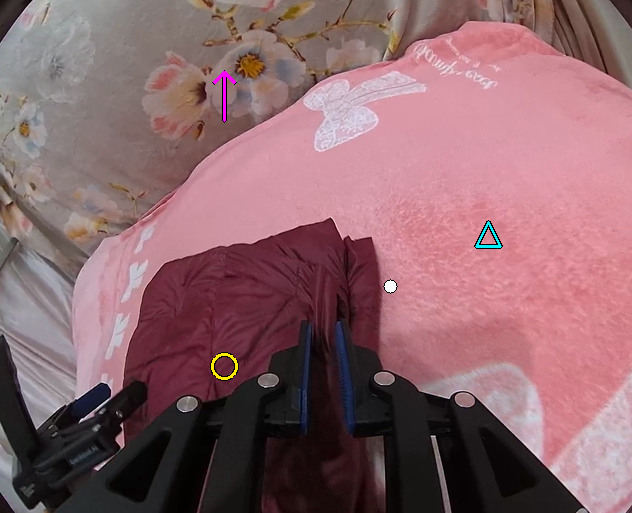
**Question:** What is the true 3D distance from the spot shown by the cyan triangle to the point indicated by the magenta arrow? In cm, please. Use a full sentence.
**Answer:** The estimated distance from the point indicated by the magenta arrow to the spot shown by the cyan triangle is 57.3 centimeters.

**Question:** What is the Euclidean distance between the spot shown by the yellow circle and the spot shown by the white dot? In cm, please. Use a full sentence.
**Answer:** The spot shown by the yellow circle and the spot shown by the white dot are 12.6 centimeters apart.

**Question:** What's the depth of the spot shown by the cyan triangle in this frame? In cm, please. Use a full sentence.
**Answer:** The spot shown by the cyan triangle has a depth from the camera of 16.2 centimeters.

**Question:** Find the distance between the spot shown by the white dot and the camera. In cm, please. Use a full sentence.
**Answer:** The camera is separated from the spot shown by the white dot by 18.5 centimeters.

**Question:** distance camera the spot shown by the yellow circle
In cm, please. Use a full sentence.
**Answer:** The z-distance from the camera to the spot shown by the yellow circle is 14.6 centimeters.

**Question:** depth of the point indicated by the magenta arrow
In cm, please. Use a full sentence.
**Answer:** The depth at the point indicated by the magenta arrow is 44.2 centimeters.

